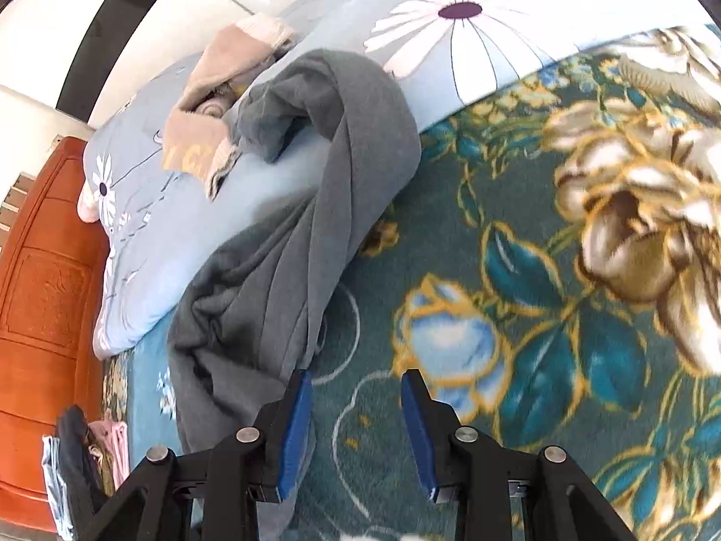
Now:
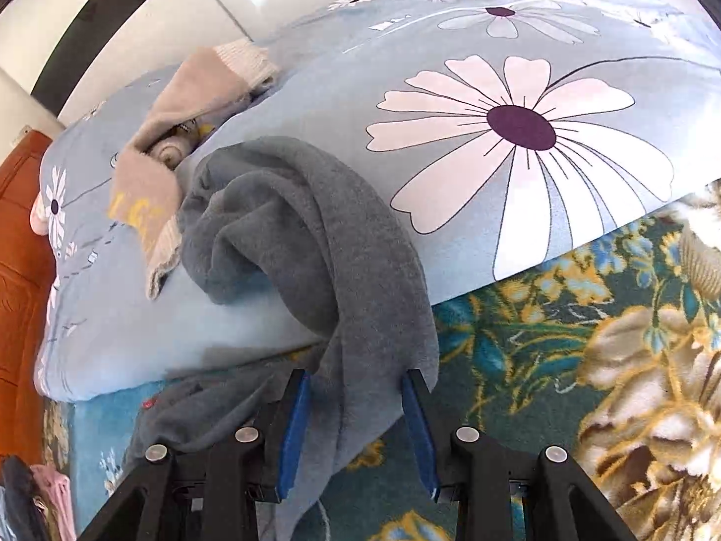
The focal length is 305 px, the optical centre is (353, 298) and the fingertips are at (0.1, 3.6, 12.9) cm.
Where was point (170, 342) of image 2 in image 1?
[228, 216]
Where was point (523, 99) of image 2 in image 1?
out of view
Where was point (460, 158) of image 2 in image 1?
[421, 36]
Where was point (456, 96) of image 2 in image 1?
[421, 9]
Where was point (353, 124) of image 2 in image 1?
[356, 43]
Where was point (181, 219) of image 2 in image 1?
[232, 133]
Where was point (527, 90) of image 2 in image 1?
out of view
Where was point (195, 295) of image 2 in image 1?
[249, 170]
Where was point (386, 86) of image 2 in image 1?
[377, 17]
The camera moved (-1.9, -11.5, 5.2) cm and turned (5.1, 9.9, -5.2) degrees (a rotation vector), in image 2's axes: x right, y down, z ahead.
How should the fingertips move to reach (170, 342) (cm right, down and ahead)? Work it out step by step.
Same point in image 1: (228, 216)
Lens distortion: too large to triangulate
Depth ≈ 23.6 cm
Right of the camera ≈ -16.4 cm
Down from the camera ≈ 3.9 cm
Offset = (right, down, depth) - fingertips = (-16.4, 3.9, 23.6) - (0.1, 3.6, 12.9) = (-16.5, 0.3, 10.7) cm
Between the fingers? no
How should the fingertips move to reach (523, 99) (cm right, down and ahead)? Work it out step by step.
Same point in image 1: out of view, so can't triangulate
Depth ≈ 14.3 cm
Right of the camera ≈ 11.1 cm
Down from the camera ≈ -12.9 cm
Offset = (right, down, depth) - fingertips = (11.1, -12.9, 14.3) - (0.1, 3.6, 12.9) = (11.0, -16.5, 1.4) cm
Between the fingers? no
